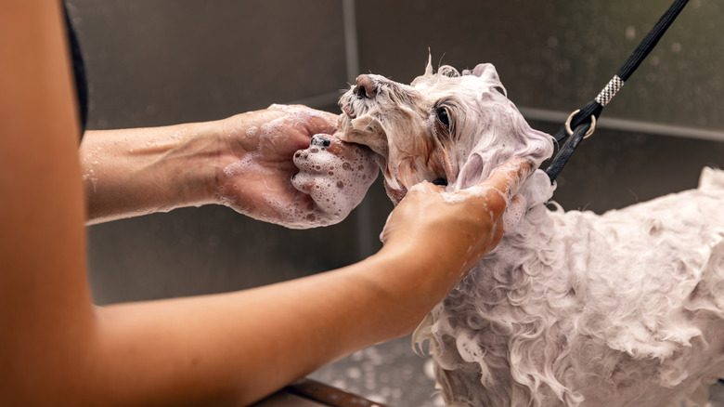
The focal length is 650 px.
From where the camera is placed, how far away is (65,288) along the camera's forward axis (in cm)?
34

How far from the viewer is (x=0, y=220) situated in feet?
1.02

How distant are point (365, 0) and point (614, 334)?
1.10 meters

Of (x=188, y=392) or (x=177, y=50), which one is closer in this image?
(x=188, y=392)

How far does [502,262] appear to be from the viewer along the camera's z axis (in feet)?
2.15

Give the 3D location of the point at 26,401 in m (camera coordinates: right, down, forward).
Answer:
(-0.17, 0.10, 0.34)

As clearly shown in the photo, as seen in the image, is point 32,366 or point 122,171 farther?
point 122,171

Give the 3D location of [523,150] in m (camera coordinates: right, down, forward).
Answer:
(0.16, -0.05, 0.62)

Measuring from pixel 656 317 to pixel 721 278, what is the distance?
9 centimetres

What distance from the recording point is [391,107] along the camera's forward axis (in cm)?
62

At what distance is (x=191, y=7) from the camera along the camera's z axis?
1.33 meters

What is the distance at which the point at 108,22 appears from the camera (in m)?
1.24

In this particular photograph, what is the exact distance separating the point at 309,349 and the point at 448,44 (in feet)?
3.53

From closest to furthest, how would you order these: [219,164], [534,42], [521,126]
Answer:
1. [521,126]
2. [219,164]
3. [534,42]

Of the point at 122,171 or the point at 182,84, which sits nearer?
the point at 122,171

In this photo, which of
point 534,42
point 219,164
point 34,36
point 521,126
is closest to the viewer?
point 34,36

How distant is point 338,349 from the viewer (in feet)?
1.41

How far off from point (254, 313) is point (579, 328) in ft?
1.28

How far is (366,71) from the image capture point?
5.29 ft

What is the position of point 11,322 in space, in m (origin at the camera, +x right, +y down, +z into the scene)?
(-0.17, 0.06, 0.32)

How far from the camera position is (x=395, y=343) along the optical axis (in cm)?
163

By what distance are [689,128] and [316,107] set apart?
826mm

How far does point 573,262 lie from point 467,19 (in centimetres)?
79
